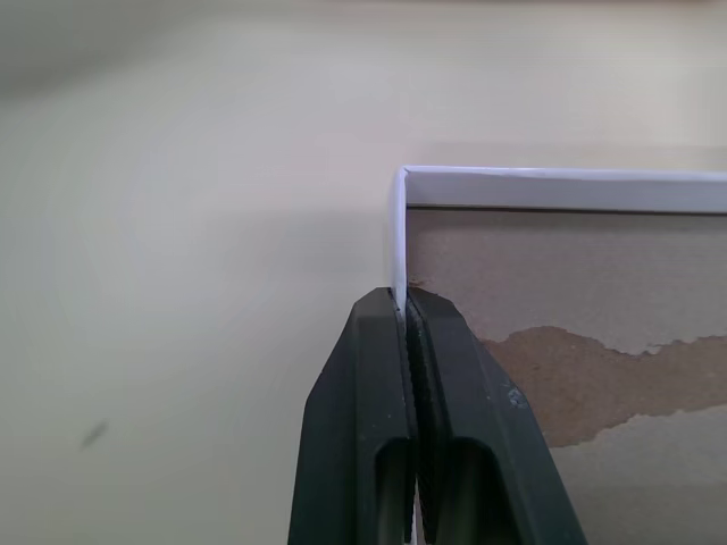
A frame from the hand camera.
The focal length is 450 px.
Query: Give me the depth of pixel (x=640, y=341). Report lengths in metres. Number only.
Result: 0.102
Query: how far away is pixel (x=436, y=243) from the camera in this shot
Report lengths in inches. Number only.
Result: 4.2
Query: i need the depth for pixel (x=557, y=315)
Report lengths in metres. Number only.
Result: 0.103
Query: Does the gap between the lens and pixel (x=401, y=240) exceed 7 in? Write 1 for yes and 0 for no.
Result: 0
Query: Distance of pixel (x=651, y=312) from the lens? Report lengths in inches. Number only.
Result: 4.1
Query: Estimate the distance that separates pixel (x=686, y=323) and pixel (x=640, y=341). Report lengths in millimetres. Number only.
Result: 14
